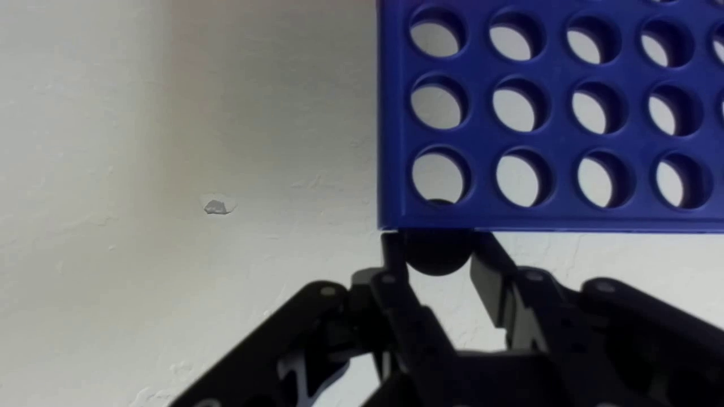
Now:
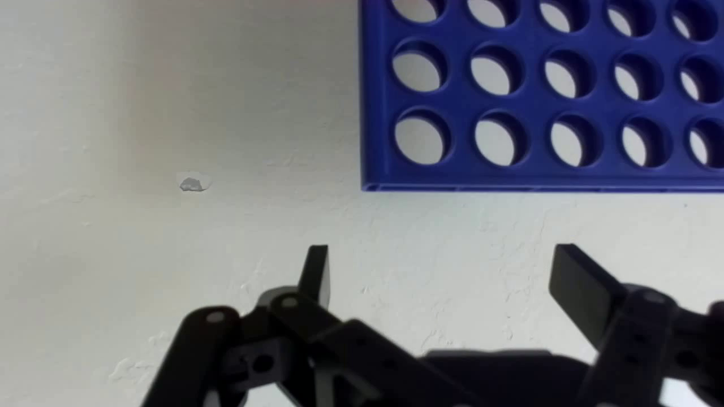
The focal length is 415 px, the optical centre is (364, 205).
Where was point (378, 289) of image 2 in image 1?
hidden
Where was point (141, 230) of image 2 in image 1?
[163, 255]
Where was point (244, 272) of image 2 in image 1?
[266, 299]
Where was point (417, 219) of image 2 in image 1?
hidden
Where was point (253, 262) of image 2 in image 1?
[275, 288]
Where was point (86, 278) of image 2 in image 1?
[107, 304]
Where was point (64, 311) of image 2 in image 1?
[85, 337]
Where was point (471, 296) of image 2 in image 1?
hidden
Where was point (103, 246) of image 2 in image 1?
[125, 270]
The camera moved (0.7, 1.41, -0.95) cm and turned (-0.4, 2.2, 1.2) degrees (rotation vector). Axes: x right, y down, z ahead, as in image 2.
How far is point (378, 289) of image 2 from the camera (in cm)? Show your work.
In image 1: hidden, so can't triangulate
Depth by eye ≈ 28.5 cm
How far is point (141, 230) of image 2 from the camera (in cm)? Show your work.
In image 1: (163, 255)
Lens distortion: small
Corrected for the turn = (163, 255) rotated by (0.4, -2.2, -1.2) degrees = (144, 257)
Disparity in y = 257 - 230 = 27 px
Pixels from centre = 257 - 205 = 52 px
Depth = (focal length × move down - pixels from centre × move ahead) / disparity = (415 × 1.41 - 52 × (-0.95)) / 27 = (585.15 - (-49.4)) / 27 = 634.55 / 27 = 23.5 cm
